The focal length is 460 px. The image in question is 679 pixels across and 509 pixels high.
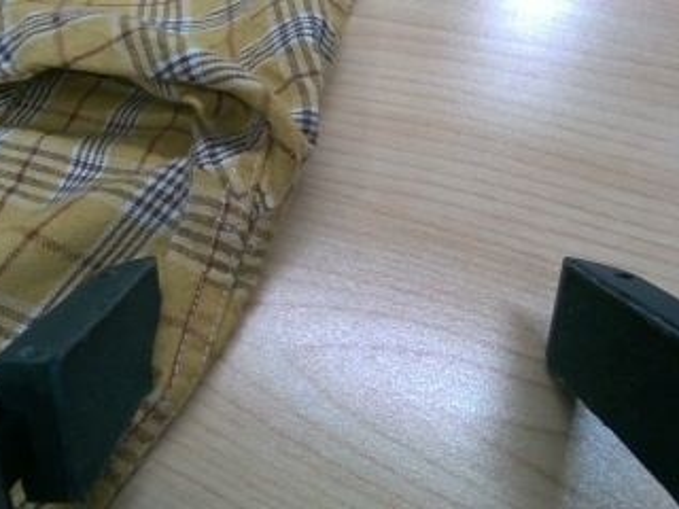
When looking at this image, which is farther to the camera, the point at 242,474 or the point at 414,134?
the point at 414,134

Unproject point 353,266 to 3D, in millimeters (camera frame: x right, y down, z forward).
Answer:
(3, 3, 121)

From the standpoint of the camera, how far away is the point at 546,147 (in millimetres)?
136

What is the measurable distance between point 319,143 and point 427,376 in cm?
7.2

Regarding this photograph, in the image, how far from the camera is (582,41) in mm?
156

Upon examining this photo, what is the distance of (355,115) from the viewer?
139mm

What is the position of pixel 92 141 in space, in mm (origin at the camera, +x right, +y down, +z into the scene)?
(-70, -32, 127)

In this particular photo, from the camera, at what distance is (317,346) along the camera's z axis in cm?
11.3

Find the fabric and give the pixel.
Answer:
[79, 181]

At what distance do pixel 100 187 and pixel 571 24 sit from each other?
158 millimetres

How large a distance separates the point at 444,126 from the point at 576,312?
72 millimetres

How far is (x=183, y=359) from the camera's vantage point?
0.096m

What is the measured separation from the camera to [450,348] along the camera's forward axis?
11.4 cm

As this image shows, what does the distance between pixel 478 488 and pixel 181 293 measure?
0.078 m

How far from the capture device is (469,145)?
0.440 ft

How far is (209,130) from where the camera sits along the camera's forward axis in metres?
0.103

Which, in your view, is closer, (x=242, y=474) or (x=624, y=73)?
(x=242, y=474)
